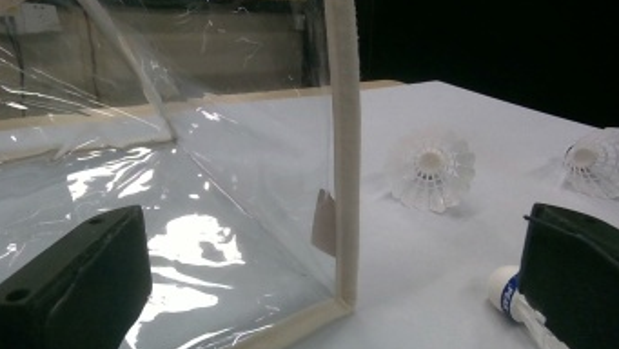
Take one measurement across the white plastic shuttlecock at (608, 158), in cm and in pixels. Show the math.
True span ≈ 6.1 cm
Edge pixels: (606, 128), (612, 196)
Apparent span = √((612 - 606)² + (196 - 128)²) = 68 px
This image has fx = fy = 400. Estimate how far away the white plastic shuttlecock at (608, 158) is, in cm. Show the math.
Depth = focal length × true span / apparent span = 400 × 6.1 / 68 = 35.9 cm
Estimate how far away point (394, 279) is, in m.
0.23
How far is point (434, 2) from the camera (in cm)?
106.0
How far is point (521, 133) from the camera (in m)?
0.49
